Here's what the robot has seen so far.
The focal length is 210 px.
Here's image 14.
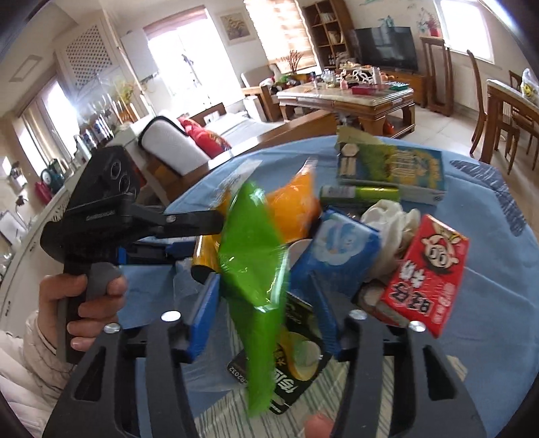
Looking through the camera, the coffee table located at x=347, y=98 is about 1.355 metres away.
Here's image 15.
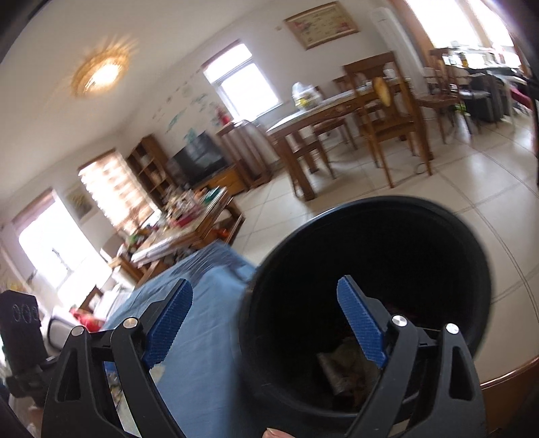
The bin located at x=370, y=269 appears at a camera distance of 0.268 metres.
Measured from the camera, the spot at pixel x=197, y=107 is 3.129 metres away.
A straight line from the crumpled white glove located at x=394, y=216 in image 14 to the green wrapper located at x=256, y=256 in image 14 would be 0.112 metres long.
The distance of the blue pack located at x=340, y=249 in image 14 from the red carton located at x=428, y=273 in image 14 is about 0.067 metres.
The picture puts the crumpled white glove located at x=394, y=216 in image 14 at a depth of 0.141 metres.
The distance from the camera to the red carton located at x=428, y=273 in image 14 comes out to 0.105 metres.
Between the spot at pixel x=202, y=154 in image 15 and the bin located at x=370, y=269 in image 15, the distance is 3.583 metres.
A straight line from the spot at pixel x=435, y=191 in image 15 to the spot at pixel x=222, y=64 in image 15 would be 3.444 metres long.
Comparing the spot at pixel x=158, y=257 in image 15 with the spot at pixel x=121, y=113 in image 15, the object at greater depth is the spot at pixel x=121, y=113 in image 15.
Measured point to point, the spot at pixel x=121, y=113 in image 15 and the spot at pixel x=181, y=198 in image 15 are 2.832 metres apart.
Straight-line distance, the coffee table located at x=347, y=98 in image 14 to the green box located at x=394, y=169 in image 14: 1.629 metres.
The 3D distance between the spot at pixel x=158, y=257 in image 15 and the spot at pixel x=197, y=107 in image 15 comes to 2.662 metres.
